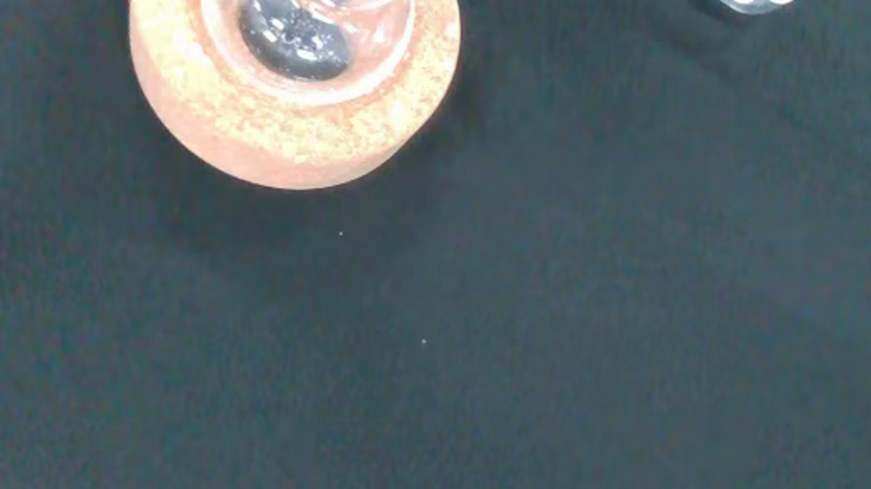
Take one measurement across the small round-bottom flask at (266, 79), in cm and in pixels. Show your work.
Actual span ~ 7.5 cm
Endpoints: (144, 89), (454, 64)
Span in the image = sqrt((454 - 144)**2 + (89 - 64)**2) = 311 px
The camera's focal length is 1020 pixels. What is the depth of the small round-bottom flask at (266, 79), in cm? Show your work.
Distance = focal length * actual span / span in the image = 1020 * 7.5 / 311 = 24.6 cm
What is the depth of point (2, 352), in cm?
24.0
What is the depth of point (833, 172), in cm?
34.2
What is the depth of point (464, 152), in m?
0.292
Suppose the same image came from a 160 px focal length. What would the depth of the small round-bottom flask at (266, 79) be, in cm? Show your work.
Distance = focal length * actual span / span in the image = 160 * 7.5 / 311 = 3.9 cm
